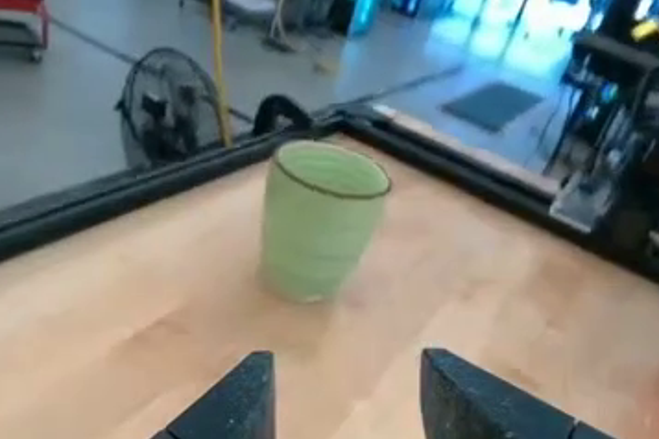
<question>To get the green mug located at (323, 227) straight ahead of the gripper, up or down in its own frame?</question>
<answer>down</answer>
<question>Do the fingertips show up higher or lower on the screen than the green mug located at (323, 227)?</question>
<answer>lower</answer>
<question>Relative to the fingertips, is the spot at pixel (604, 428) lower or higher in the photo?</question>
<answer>lower</answer>
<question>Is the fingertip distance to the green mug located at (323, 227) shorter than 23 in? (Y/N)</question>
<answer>Y</answer>
